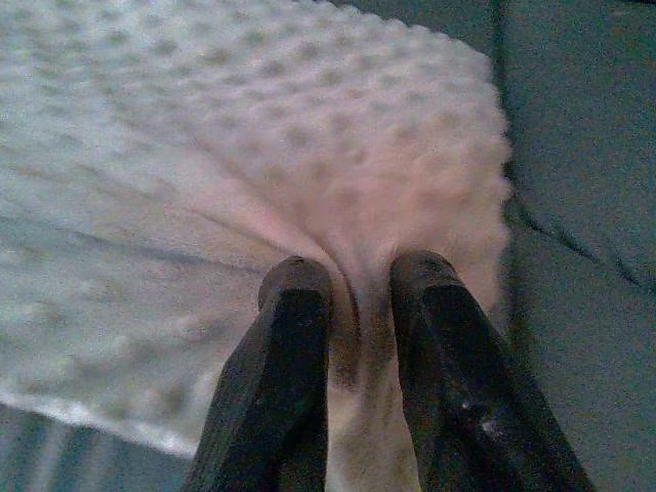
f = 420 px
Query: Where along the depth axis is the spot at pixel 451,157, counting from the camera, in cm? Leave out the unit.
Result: 12.9
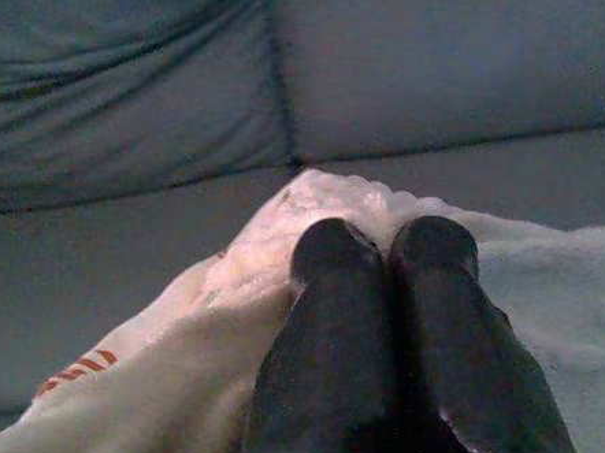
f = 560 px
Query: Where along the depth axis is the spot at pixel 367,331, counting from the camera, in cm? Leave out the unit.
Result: 6.5
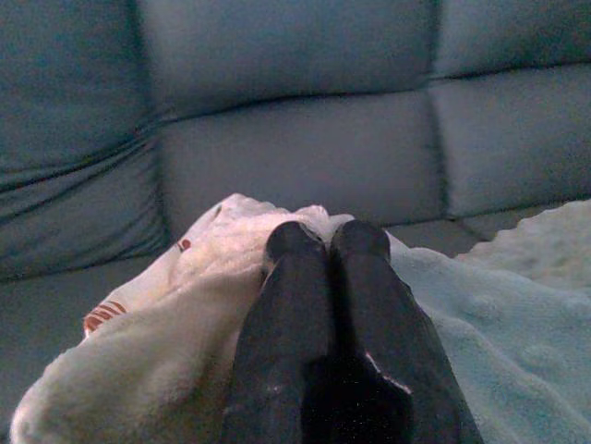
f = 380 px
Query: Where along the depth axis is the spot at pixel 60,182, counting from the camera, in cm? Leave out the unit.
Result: 59.6
